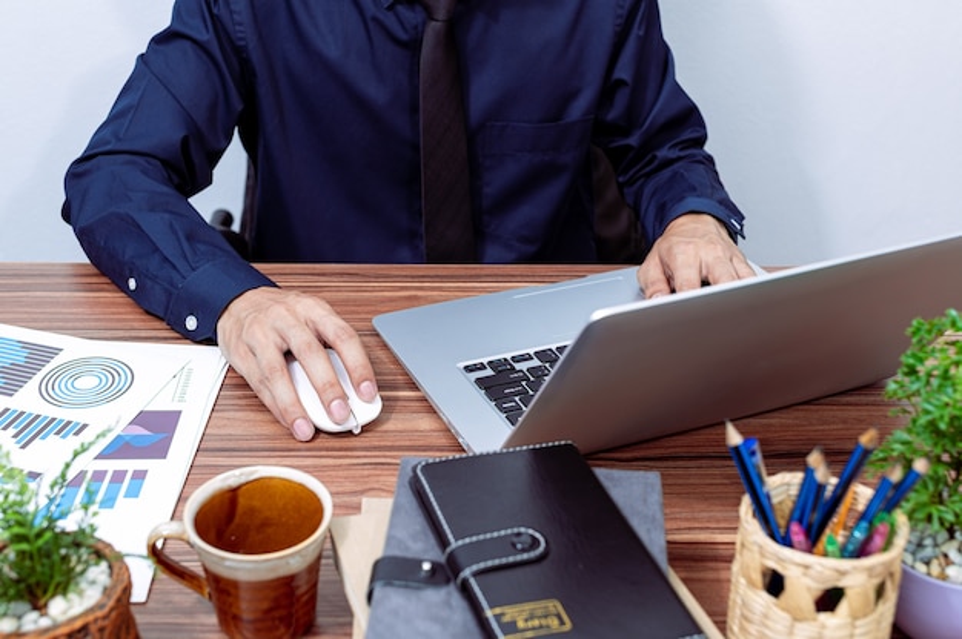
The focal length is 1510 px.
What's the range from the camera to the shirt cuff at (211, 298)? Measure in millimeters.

1329 mm.

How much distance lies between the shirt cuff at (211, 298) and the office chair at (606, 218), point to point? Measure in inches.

23.7 in.

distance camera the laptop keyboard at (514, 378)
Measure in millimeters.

1244 mm.

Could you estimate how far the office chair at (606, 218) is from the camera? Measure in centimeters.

178.0 cm.

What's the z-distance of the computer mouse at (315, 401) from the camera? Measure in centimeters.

121.3 cm.

